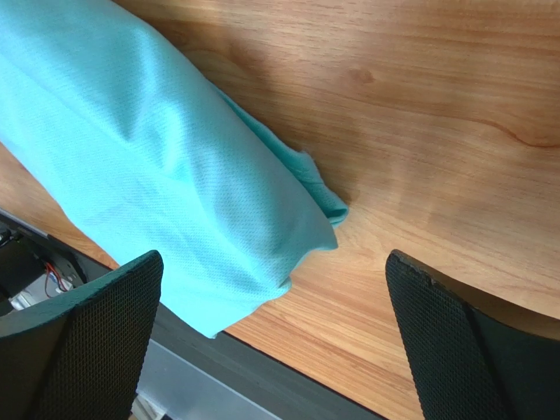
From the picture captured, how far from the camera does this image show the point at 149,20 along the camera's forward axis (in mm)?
174

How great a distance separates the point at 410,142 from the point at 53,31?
0.149 m

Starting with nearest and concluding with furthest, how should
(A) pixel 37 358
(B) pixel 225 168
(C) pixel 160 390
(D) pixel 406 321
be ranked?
1. (A) pixel 37 358
2. (D) pixel 406 321
3. (B) pixel 225 168
4. (C) pixel 160 390

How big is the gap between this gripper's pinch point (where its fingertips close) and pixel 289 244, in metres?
0.009

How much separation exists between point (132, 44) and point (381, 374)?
0.241 metres

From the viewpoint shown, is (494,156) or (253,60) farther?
(253,60)

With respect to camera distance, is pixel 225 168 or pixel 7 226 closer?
pixel 225 168

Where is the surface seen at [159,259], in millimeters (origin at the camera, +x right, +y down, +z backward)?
(-46, 19, -143)

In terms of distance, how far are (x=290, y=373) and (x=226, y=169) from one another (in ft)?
0.785

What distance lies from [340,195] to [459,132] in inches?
2.38

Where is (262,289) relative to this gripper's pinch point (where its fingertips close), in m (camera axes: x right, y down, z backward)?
(-0.006, 0.019, -0.021)

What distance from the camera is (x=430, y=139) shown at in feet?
0.450

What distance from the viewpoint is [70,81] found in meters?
0.150

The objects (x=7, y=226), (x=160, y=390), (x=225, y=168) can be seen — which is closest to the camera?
(x=225, y=168)

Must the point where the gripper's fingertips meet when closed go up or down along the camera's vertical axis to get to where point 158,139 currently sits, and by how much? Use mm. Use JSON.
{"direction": "up", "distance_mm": 45}

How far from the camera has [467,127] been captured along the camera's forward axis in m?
0.128

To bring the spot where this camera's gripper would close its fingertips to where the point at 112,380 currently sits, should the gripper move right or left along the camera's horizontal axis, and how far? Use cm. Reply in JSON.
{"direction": "left", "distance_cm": 4.5}

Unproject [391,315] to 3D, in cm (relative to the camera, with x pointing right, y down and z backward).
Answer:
(6.2, 5.9, -21.0)

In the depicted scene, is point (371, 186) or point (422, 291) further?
point (371, 186)

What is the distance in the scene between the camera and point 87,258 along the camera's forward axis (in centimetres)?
43.1

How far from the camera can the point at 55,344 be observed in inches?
3.02

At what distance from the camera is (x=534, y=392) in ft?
0.209

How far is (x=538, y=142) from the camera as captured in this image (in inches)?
4.70

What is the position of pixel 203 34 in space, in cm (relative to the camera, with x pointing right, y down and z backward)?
(-3.3, -7.6, -16.3)

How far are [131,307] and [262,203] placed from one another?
0.062 meters

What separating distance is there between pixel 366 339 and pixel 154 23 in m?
0.212

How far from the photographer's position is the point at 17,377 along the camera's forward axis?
0.216 feet
